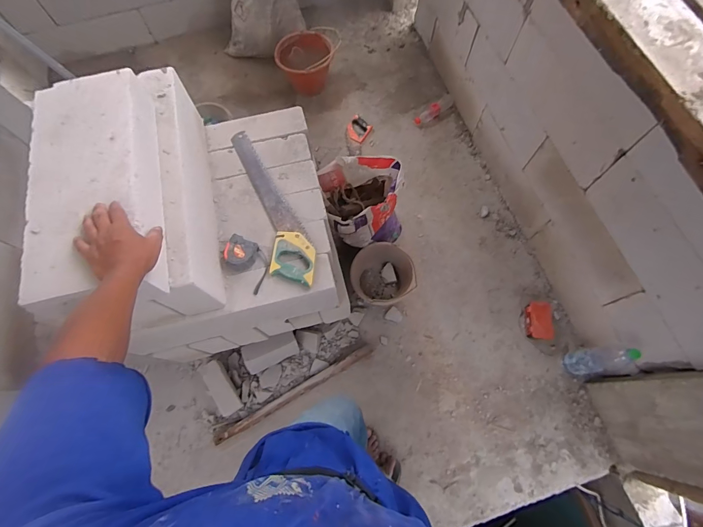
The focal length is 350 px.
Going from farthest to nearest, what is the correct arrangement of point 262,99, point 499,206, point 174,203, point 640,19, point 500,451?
point 262,99 > point 499,206 > point 500,451 > point 174,203 > point 640,19

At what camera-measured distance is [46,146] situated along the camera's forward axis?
2.211 ft

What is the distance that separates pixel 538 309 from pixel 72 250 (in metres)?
1.471

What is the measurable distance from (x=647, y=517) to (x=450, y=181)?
4.971 ft

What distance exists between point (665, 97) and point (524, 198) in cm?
114.5

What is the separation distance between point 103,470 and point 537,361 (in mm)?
1478

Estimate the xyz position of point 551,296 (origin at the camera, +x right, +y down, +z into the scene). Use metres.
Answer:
(0.844, 0.138, 1.468)

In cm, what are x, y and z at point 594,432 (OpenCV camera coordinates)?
(89.8, 62.5, 129.0)

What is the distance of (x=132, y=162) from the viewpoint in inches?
26.19

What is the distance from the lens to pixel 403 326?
4.735ft

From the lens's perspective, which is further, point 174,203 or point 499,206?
point 499,206

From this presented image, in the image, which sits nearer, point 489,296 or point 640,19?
point 640,19

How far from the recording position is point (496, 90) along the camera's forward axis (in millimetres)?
1476

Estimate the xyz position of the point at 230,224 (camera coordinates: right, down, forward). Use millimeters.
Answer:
(-333, -109, 962)

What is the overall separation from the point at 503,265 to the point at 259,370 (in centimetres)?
110.6

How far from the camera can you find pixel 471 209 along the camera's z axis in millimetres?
1609

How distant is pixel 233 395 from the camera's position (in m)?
1.297

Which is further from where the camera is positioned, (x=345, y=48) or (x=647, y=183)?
(x=345, y=48)

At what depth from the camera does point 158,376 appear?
1.391 metres

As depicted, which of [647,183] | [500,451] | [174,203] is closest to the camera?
[174,203]

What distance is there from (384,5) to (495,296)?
6.044ft

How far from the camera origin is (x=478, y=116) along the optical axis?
1.637m

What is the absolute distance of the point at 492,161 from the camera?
5.367ft
